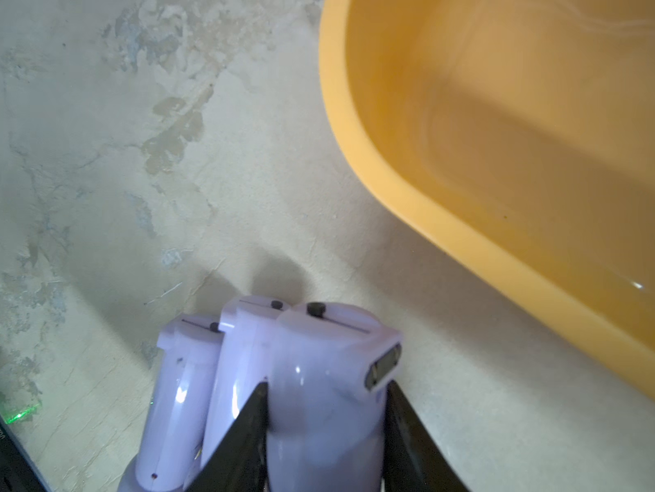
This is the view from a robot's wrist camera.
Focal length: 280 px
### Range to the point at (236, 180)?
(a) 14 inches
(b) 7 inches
b

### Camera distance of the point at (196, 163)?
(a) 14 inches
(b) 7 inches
b

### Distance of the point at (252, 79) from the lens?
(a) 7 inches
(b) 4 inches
a

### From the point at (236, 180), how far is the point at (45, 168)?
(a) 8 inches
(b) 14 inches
a

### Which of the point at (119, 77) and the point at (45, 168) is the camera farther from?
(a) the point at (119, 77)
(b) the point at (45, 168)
b

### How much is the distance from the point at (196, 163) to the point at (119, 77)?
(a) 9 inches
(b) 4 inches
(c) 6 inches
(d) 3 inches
b

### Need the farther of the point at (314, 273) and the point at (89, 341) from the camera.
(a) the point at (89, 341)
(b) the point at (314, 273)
a

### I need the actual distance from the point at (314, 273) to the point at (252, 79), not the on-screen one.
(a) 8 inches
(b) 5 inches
b

